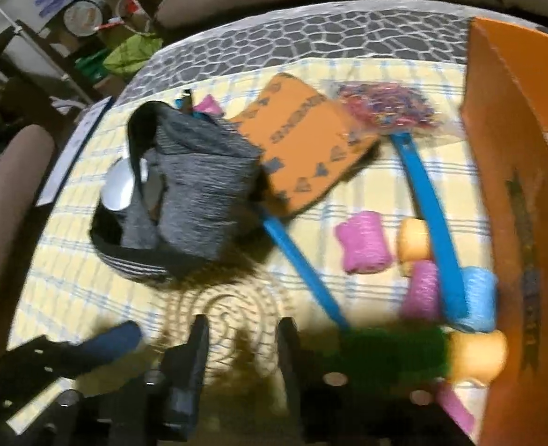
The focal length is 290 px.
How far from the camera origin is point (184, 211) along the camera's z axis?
0.139 metres

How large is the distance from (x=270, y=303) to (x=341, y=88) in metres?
0.169

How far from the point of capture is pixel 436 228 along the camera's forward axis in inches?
5.37

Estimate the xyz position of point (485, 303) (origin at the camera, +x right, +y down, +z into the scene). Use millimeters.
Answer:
(112, 38, 116)

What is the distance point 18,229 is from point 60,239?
0.495 m

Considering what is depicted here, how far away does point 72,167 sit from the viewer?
633 mm

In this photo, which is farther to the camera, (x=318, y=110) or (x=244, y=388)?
(x=318, y=110)

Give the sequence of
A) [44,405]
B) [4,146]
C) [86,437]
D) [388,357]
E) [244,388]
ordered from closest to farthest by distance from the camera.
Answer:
[86,437] → [388,357] → [244,388] → [44,405] → [4,146]

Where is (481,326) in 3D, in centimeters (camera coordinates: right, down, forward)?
(10.9, 4.9, 11.3)

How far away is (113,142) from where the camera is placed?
13.05 inches

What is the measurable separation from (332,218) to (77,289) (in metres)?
0.239

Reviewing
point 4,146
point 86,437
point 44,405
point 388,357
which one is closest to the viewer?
point 86,437

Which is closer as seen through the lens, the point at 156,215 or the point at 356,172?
the point at 156,215

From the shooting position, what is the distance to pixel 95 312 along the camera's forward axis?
206 millimetres

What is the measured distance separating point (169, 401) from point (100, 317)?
0.177m

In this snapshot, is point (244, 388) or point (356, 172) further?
point (356, 172)

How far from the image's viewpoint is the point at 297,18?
0.356m

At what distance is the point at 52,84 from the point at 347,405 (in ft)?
5.603

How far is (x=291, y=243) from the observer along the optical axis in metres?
0.156

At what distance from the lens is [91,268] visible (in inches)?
9.16

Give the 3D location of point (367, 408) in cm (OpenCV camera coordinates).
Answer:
(2.9, 5.3, 6.8)

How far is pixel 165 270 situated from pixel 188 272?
0.012 m

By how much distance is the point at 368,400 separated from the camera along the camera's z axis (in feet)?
0.236
